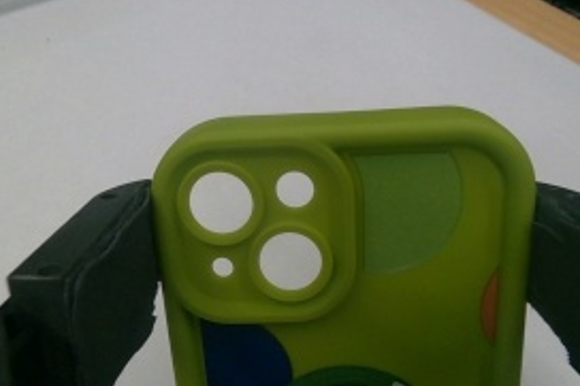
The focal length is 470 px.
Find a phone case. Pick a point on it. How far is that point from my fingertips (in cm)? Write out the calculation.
Where the fingertips would meet: pixel (330, 203), depth ≈ 11.2 cm
Phone case: pixel (346, 218), depth ≈ 8.5 cm
Forward = object depth − fingertip depth = 8.5 − 11.2 = -2.7 cm
Right of the fingertips ≈ 0.1 cm
Down from the fingertips ≈ 0.1 cm
Total distance = √(forward² + right² + down²) = √((-2.7)² + 0.1² + 0.1²) = 2.7 cm
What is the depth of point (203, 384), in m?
0.094
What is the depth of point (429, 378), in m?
0.091
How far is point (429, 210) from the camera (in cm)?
8.5
